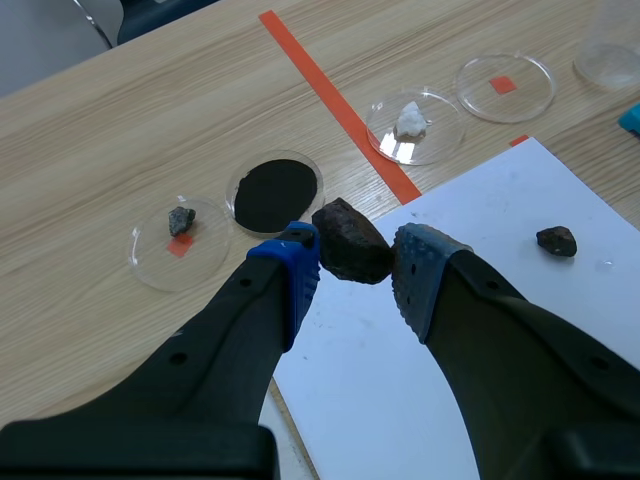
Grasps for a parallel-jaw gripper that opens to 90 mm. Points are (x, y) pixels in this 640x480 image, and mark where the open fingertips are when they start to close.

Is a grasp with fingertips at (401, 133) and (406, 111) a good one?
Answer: No

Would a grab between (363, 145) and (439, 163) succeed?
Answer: No

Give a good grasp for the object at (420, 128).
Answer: [[386, 120], [436, 125]]

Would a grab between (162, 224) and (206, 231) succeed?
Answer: Yes

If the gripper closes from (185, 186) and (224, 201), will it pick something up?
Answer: No

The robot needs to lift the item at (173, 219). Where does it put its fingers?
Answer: [[167, 220], [201, 232]]

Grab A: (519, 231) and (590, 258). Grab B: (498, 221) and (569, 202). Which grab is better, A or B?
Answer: A

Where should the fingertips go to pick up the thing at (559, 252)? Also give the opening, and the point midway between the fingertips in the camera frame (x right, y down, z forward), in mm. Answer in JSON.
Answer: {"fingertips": [[528, 252], [578, 239]], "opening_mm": 41, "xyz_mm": [178, -1, 302]}

